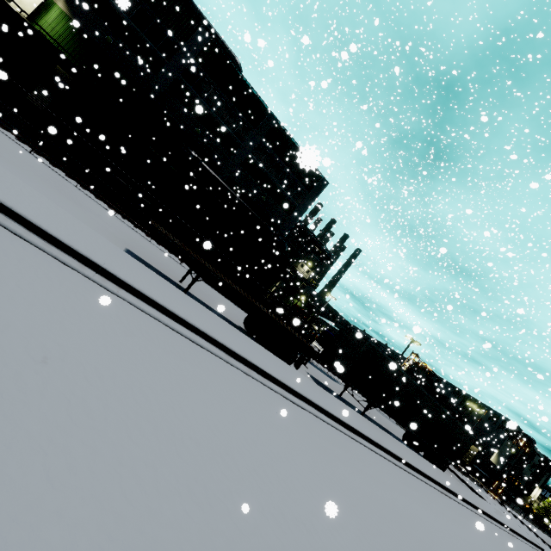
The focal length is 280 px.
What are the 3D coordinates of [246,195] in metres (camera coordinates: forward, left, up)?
(26.42, 2.77, 7.64)

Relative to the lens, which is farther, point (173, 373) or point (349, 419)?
point (349, 419)

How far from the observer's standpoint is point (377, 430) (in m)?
14.3

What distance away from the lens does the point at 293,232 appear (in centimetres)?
4650

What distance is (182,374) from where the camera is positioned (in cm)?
498

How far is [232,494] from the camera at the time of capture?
10.7ft

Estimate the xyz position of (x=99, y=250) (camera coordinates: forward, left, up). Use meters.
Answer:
(6.95, 4.44, 0.64)

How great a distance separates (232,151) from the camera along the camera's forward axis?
25.0 m

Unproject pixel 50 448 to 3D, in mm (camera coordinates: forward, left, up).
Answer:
(2254, 1842, -1412)

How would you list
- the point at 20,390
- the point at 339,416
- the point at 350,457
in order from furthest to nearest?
the point at 339,416
the point at 350,457
the point at 20,390

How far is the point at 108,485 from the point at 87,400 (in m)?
0.96

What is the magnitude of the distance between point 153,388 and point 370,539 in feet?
14.7

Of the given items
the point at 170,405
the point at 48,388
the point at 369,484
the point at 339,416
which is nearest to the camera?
the point at 48,388

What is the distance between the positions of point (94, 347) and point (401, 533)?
7120mm

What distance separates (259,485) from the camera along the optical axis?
3.80 metres

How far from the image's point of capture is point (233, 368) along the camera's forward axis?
7309mm

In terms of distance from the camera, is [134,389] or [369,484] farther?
[369,484]

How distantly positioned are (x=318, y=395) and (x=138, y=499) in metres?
9.57

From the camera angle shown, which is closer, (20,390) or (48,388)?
(20,390)

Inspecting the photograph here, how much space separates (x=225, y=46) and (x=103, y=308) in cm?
2739

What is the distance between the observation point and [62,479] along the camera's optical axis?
2.12m

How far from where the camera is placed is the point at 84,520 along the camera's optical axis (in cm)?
199

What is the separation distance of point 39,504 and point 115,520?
57 centimetres
